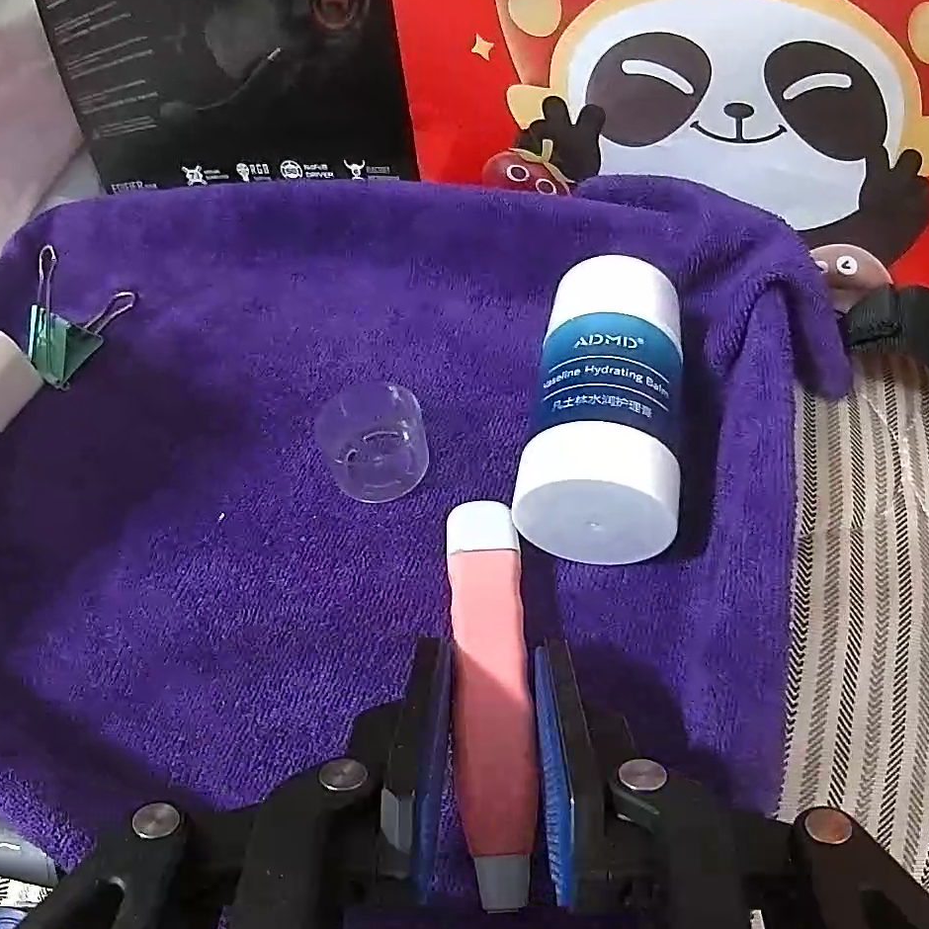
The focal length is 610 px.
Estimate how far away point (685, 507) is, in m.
0.143
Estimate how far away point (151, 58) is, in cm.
19.0
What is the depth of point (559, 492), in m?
0.119
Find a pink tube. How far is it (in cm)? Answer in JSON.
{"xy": [493, 712], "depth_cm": 10.8}
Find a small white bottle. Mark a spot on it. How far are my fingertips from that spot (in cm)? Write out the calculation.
Where the fingertips would meet: at (498, 668), depth ≈ 12.9 cm
Small white bottle: at (598, 466), depth ≈ 11.5 cm
Forward = object depth − fingertip depth = 11.5 − 12.9 = -1.4 cm
Right of the fingertips ≈ 1.9 cm
Down from the fingertips ≈ -4.3 cm
Straight-line distance = √(forward² + right² + down²) = √((-1.4)² + 1.9² + (-4.3)²) = 4.9 cm
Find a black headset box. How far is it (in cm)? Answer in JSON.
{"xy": [280, 64], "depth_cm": 18.9}
